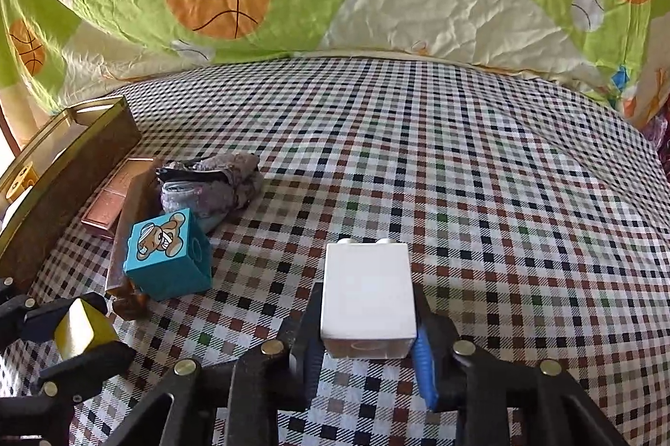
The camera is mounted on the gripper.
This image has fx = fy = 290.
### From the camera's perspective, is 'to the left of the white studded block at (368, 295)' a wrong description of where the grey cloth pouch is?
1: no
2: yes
1

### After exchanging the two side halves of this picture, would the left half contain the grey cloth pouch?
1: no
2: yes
1

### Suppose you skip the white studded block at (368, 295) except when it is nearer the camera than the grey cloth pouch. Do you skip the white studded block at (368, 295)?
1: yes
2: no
2

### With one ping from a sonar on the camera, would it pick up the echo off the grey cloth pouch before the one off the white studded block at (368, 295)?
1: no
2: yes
1

